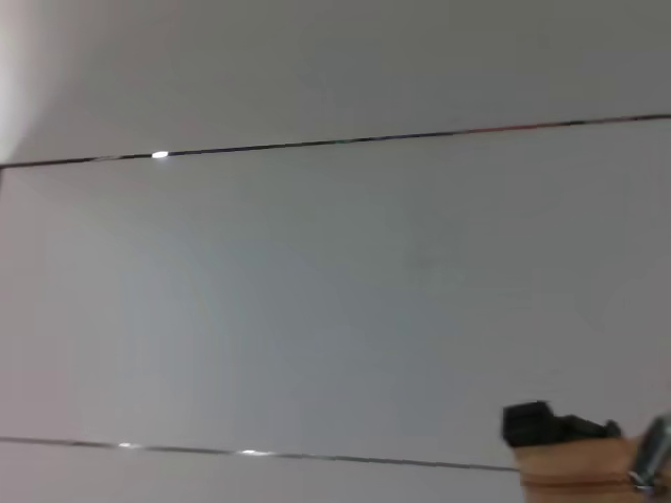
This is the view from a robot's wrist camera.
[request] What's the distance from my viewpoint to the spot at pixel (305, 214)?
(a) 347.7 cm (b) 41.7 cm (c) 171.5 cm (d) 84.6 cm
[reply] (d)
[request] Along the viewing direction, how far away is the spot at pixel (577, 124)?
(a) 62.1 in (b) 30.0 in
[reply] (b)
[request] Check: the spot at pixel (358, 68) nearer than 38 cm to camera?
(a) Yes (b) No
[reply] (b)
